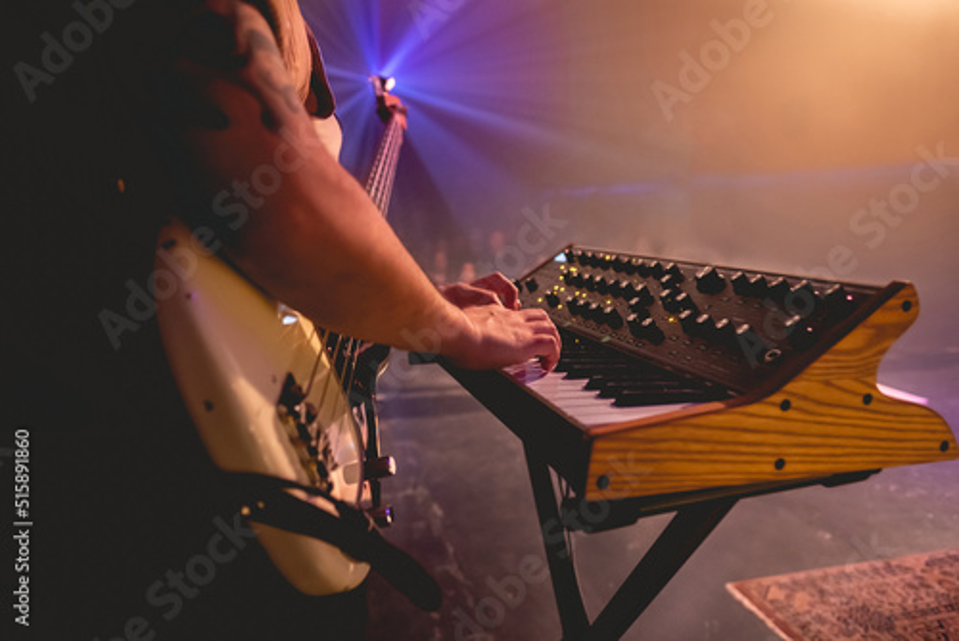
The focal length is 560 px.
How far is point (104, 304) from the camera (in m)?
0.73
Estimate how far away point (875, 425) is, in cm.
90.9
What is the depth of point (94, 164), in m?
0.70
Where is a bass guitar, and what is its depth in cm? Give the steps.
Pixel: (284, 388)
Edges: (315, 592), (373, 81)
Span in pixels = sqrt((373 - 315)**2 + (592 - 81)**2) = 514 px
Physical span ~ 75.0 cm
Depth = focal length * physical span / span in pixels = 560 * 75.0 / 514 = 81.7 cm
